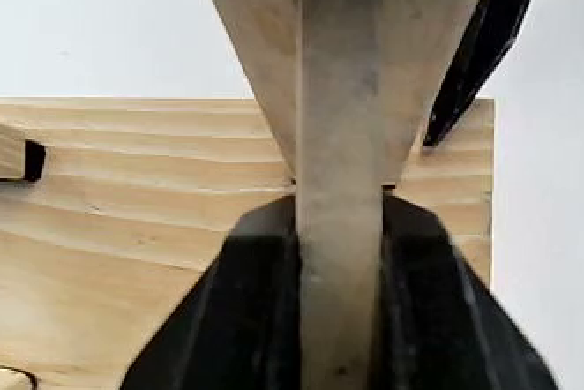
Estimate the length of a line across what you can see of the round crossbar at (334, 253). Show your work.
Physical size ≈ 1.1 cm
Endpoints: (300, 254), (380, 253)
Apparent size = sqrt((380 - 300)^2 + (254 - 253)^2) = 80 px
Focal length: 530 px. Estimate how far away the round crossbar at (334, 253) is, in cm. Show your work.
Depth = focal length * physical size / apparent size = 530 * 1.1 / 80 = 7.3 cm
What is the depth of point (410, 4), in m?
0.079
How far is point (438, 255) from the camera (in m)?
0.069
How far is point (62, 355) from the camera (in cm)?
17.3
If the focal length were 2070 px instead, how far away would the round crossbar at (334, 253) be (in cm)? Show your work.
Depth = focal length * physical size / apparent size = 2070 * 1.1 / 80 = 28.5 cm
